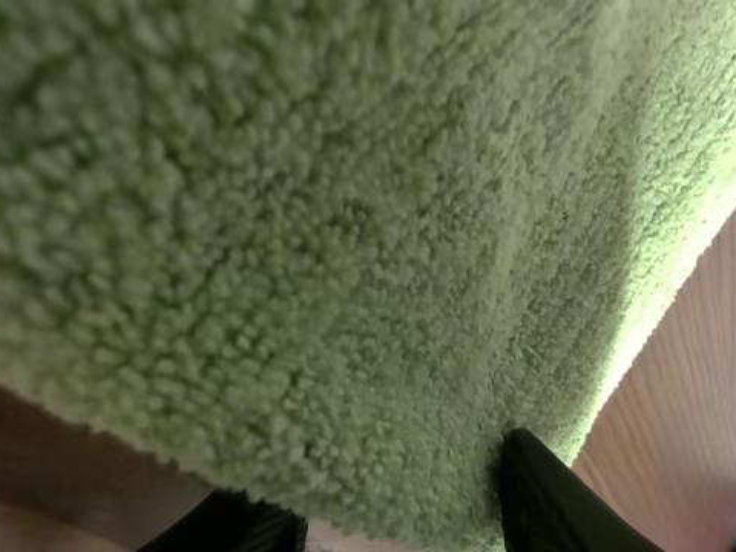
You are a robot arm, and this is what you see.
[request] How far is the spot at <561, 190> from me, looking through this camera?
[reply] about 9.9 centimetres
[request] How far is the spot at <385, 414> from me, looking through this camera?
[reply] about 8.4 centimetres
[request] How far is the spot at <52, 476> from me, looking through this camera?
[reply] about 7.6 centimetres
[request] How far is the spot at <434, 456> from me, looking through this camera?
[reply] about 9.1 centimetres
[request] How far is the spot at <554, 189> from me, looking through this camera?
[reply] about 9.7 centimetres
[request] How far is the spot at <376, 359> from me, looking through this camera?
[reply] about 8.3 centimetres
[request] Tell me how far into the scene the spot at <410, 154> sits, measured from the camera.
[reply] about 7.6 centimetres
